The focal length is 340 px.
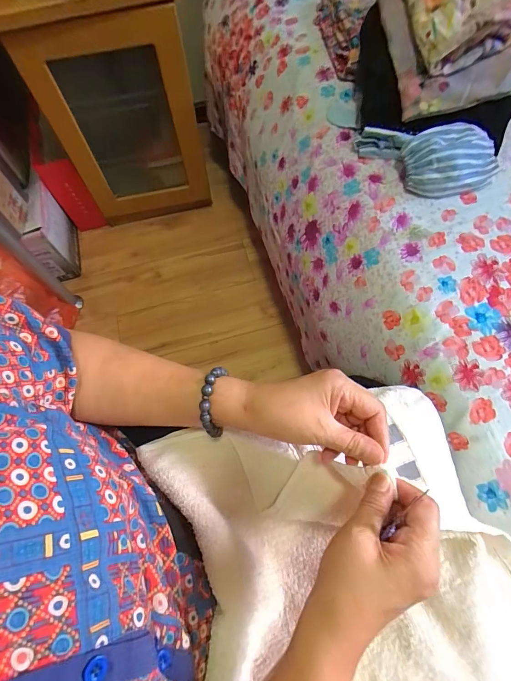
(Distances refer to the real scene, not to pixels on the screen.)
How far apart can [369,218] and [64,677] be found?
1.866ft

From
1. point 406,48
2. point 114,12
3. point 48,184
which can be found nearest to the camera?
point 406,48

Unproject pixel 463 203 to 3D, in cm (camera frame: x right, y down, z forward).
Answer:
(29.9, -19.7, 50.3)

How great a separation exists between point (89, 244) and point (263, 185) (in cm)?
68.1

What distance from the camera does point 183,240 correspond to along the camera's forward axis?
1.117 m

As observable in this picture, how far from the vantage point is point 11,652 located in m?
0.167

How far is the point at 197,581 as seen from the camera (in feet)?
1.004

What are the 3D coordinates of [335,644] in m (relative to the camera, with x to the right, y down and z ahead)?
(0.051, 0.193, 0.213)

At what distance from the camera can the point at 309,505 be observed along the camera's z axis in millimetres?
332

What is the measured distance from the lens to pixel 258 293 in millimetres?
1008

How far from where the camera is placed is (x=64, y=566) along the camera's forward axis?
191 millimetres

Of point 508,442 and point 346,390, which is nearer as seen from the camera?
point 346,390

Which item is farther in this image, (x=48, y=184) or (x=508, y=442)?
(x=48, y=184)

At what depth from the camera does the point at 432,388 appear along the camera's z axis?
0.431 meters

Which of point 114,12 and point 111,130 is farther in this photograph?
point 111,130

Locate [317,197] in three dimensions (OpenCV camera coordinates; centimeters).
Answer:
(10.5, -24.2, 59.1)

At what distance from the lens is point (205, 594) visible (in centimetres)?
30.5

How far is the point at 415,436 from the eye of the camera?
0.366m

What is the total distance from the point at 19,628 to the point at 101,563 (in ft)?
0.150

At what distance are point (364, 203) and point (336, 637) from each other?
0.522 metres

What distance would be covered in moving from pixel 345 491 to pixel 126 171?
1037 millimetres

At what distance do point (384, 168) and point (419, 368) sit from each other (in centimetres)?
31.8

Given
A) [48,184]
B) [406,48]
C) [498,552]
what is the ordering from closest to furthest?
[498,552]
[406,48]
[48,184]
